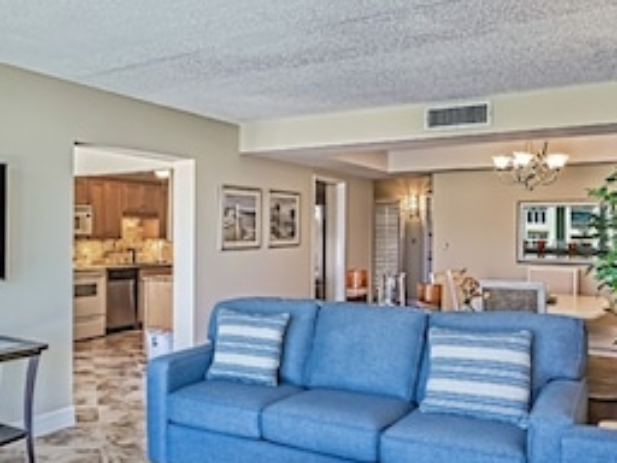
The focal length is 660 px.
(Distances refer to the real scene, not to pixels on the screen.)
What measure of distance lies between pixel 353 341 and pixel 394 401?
40cm

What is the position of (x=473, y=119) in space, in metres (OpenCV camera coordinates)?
(1.19, -0.85, 5.42)

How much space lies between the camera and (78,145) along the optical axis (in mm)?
4530

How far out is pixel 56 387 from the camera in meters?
4.28

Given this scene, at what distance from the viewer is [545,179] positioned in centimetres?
851

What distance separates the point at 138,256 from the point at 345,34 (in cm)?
625

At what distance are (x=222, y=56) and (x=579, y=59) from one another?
6.95 ft

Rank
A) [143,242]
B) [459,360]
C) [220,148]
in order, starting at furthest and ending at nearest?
[143,242] → [220,148] → [459,360]

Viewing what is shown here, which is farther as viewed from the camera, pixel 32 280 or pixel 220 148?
pixel 220 148

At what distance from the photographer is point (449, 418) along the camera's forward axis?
129 inches

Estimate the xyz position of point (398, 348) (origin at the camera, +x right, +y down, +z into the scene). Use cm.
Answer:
(44, 62, 366)

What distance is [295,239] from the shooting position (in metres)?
7.62

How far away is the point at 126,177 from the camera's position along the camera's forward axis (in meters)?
9.10

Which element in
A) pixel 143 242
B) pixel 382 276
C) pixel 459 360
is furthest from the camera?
pixel 382 276

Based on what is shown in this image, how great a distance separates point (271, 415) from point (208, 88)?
8.20ft

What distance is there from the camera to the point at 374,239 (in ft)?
36.8

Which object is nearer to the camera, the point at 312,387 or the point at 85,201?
the point at 312,387

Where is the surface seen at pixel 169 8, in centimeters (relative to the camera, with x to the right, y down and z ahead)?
(-67, -105, 309)

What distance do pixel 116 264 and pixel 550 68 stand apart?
5972 mm

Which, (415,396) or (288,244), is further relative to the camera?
(288,244)

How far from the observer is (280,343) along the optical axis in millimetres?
3822

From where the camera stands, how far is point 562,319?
11.4ft

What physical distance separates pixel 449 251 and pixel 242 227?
388cm
